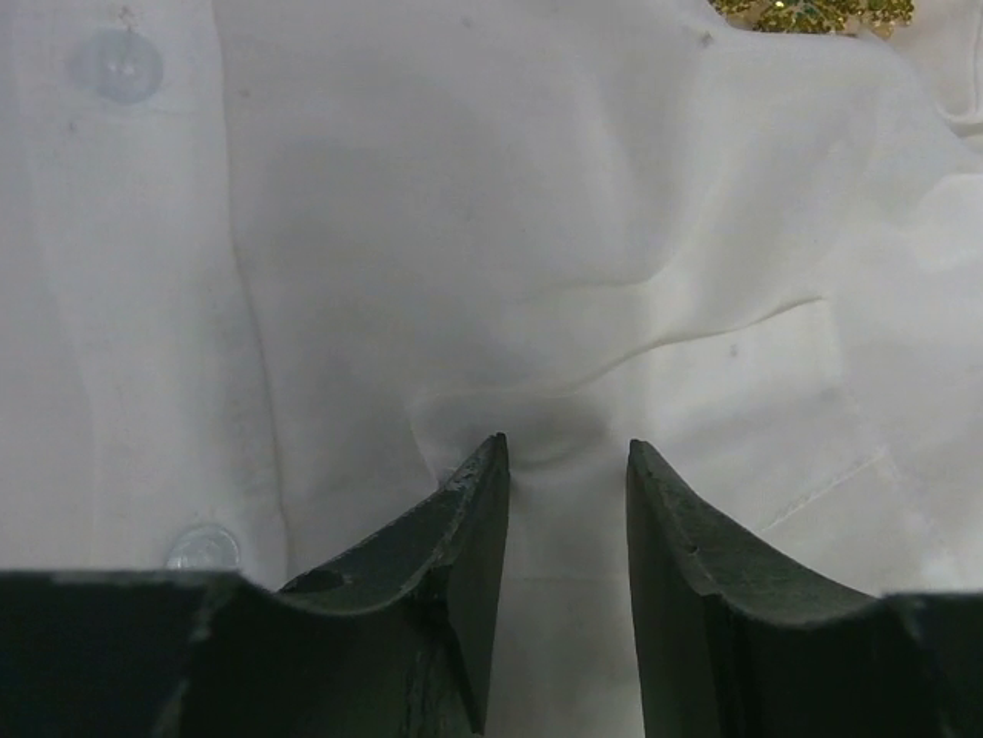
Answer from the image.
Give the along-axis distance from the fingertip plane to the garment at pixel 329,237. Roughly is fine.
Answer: approx. 3 cm
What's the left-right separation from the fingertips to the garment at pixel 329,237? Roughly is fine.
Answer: 5 cm to the left
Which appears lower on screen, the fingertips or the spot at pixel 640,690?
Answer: the spot at pixel 640,690
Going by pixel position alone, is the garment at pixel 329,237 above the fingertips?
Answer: yes
